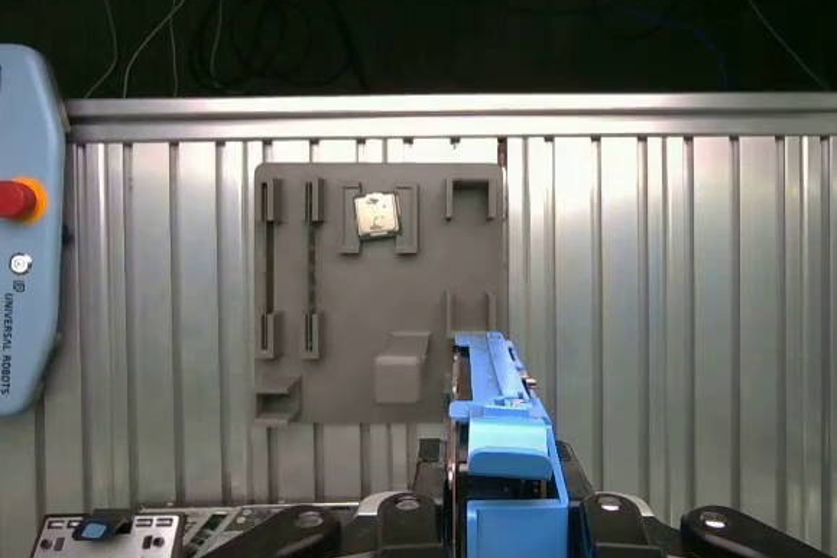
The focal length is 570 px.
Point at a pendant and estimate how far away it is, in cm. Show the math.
Location: (22, 252)
Opposite edges: (34, 51), (34, 399)
Span in pixels = 399 - 51 = 348 px
Actual span ≈ 28.0 cm
Distance = focal length * actual span / span in pixels = 570 * 28.0 / 348 = 45.9 cm
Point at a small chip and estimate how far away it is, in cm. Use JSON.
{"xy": [380, 216], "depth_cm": 46.6}
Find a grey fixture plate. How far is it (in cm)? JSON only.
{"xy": [331, 324], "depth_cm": 47.7}
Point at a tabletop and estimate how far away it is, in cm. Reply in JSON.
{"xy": [723, 324], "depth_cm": 49.2}
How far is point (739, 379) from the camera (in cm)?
49.2
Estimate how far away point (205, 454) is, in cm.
48.7
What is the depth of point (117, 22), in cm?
132.7
